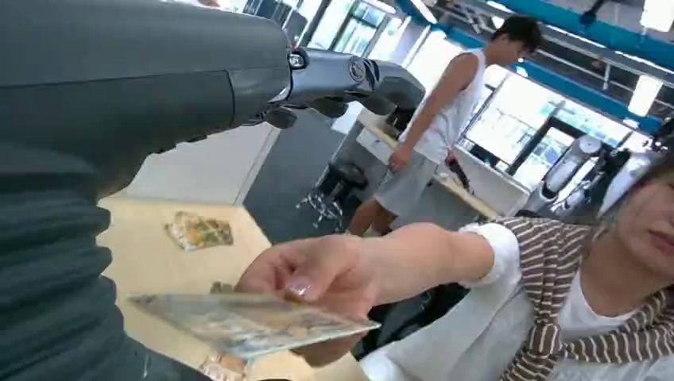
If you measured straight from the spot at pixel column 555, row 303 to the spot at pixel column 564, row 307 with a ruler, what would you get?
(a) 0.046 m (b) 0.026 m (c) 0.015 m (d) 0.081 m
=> (c)
